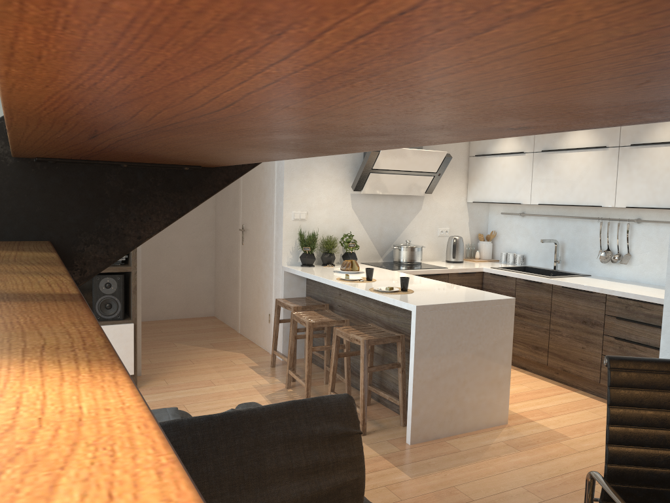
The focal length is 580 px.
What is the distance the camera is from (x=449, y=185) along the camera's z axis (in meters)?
5.94

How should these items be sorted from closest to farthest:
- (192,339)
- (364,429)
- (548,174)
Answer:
(364,429) < (548,174) < (192,339)

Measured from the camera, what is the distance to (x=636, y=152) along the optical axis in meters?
4.40

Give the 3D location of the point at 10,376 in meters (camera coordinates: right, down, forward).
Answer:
(-0.14, 0.05, 0.25)

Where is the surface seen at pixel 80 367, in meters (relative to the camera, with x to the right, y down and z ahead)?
(-0.12, 0.05, 0.26)

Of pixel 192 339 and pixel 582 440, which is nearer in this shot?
pixel 582 440

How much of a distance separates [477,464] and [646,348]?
169 cm

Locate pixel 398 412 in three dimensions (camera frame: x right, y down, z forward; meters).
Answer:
(0.44, 1.10, 3.97)

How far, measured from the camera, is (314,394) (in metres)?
4.32

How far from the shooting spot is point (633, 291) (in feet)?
13.8

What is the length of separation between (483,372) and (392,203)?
91.3 inches

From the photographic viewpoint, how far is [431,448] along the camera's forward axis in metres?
3.44

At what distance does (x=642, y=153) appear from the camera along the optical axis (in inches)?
172

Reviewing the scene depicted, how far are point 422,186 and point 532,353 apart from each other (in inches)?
72.4

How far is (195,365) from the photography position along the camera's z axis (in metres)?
4.97

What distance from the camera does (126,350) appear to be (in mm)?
4233

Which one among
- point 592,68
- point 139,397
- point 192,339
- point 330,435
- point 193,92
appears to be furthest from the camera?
point 192,339

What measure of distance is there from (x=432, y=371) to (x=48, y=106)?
339cm

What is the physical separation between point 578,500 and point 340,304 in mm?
2274

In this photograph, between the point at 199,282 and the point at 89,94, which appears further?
the point at 199,282

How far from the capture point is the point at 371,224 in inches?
218

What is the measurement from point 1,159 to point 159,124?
601 mm

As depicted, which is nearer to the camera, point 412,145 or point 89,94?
point 89,94
